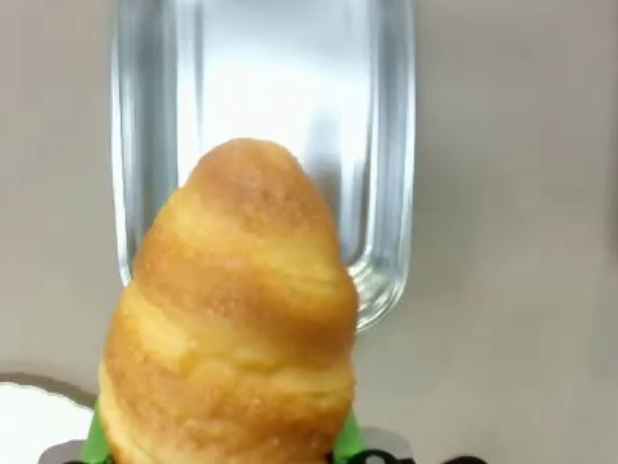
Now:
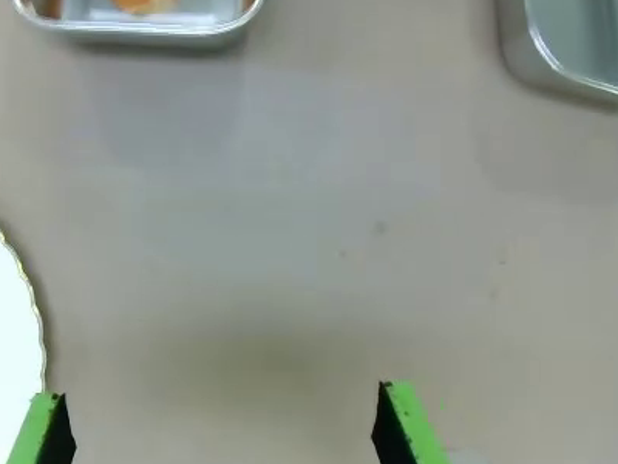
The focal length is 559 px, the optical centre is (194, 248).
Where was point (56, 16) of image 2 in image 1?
hidden
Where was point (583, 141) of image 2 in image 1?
out of view
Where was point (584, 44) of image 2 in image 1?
out of view
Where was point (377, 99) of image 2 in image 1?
[504, 319]
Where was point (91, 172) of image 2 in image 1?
hidden
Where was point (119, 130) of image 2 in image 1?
hidden
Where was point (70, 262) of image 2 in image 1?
hidden
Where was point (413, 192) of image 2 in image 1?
[526, 401]
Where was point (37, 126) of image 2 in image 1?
hidden
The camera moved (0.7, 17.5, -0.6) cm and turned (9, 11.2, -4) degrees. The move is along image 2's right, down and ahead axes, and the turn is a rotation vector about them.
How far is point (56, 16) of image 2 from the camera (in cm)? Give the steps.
Same point in image 1: hidden, so can't triangulate
Depth ≈ 29.4 cm
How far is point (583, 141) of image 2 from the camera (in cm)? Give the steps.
Same point in image 1: out of view, so can't triangulate
Depth ≈ 28.5 cm
